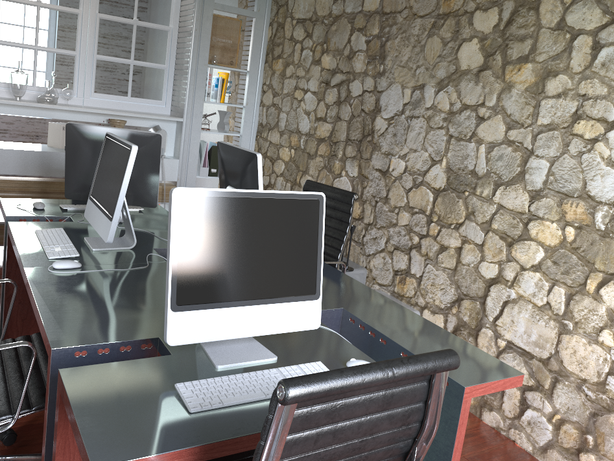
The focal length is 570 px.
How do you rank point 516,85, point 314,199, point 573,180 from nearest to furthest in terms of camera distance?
1. point 314,199
2. point 573,180
3. point 516,85

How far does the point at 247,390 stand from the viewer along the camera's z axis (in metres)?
1.49

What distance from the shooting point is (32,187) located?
14.1ft

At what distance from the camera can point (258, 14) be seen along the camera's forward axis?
4867mm

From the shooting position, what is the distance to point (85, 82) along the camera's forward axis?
462 centimetres

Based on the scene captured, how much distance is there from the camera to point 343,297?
2328 millimetres

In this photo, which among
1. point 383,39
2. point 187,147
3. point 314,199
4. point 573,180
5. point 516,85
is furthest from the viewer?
point 187,147

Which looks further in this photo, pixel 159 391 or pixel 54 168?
pixel 54 168

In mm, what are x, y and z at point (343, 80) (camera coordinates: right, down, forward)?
(262, -1060, 4010)

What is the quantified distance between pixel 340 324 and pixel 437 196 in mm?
1323

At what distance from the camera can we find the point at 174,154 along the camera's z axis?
501cm

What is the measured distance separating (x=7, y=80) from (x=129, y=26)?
41.2 inches

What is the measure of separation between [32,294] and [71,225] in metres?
0.96

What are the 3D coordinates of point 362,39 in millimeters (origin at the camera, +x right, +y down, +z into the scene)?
(373, -1287, 3806)

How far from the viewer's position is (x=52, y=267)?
2.22 meters

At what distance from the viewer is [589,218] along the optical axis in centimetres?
249

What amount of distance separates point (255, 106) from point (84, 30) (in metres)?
1.51

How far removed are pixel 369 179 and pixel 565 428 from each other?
1.84 m

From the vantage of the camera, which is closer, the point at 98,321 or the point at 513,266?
the point at 98,321

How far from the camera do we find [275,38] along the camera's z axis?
190 inches

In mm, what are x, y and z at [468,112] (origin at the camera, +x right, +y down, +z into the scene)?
(868, -632, 3045)

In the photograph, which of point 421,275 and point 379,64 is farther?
point 379,64

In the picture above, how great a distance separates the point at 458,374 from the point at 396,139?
6.68 feet
